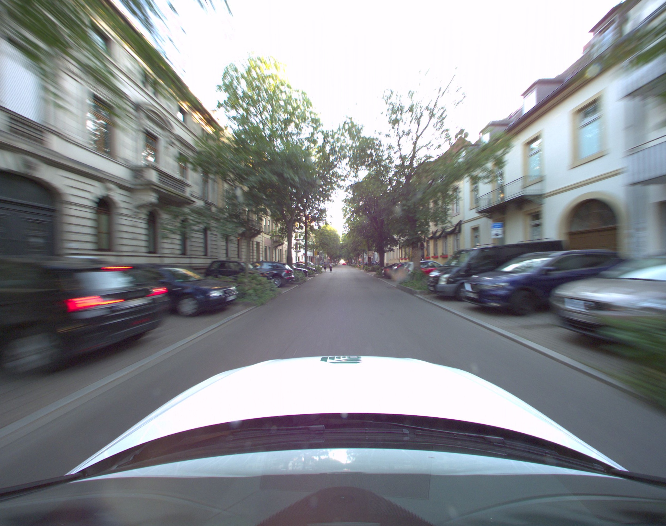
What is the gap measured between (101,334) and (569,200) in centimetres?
1589

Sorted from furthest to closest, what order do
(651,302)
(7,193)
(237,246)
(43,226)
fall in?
(237,246)
(7,193)
(43,226)
(651,302)

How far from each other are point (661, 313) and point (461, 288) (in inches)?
171

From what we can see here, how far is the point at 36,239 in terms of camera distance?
860cm

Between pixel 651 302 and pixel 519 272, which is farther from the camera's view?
pixel 519 272

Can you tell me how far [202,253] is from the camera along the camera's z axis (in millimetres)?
18380

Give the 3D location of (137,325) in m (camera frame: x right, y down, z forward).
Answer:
(-3.46, 1.10, 4.31)

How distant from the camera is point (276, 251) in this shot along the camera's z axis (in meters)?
38.4

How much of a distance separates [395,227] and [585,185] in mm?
8127

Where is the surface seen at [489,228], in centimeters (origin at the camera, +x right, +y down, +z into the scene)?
(729, -154, 1198)

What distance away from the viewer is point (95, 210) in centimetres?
1058

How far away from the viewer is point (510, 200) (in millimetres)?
13512

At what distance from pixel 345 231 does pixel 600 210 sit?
105ft

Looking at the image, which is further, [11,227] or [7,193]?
[7,193]

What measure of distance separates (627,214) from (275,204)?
13036 millimetres

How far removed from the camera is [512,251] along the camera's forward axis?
9050 mm

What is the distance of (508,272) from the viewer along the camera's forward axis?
692 centimetres

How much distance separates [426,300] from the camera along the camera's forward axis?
997 centimetres

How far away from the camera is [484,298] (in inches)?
266

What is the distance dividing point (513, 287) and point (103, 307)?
859 cm

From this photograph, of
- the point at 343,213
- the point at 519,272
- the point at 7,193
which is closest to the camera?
the point at 519,272

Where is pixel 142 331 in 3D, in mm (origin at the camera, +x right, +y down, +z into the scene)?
(-3501, 1248, 4468)

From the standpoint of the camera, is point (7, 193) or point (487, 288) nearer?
point (487, 288)
